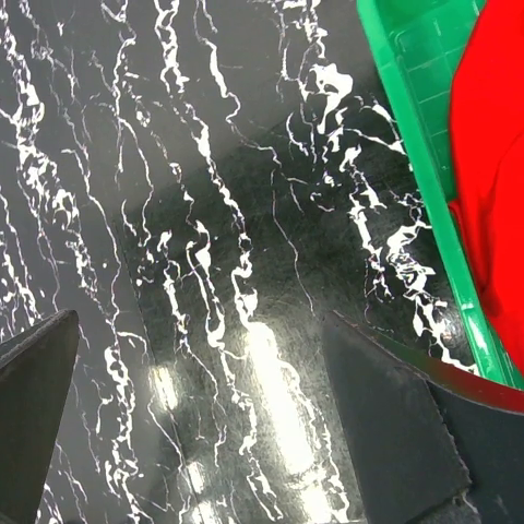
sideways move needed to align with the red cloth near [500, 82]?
right by 19.9 centimetres
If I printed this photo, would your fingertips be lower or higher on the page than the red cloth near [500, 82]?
lower
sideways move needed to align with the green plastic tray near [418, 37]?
right by 16.6 centimetres
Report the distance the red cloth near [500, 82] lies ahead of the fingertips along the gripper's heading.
19.1 centimetres
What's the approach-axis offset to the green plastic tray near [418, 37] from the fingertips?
25.8 centimetres
